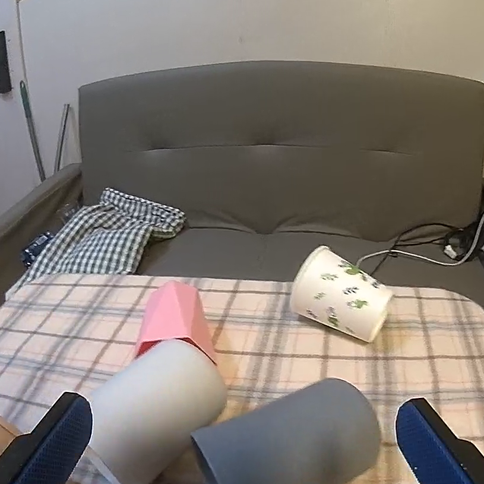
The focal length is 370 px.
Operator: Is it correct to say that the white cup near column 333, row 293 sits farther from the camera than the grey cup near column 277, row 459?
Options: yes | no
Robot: yes
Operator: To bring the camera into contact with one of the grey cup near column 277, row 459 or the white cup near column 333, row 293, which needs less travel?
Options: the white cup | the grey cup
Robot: the grey cup
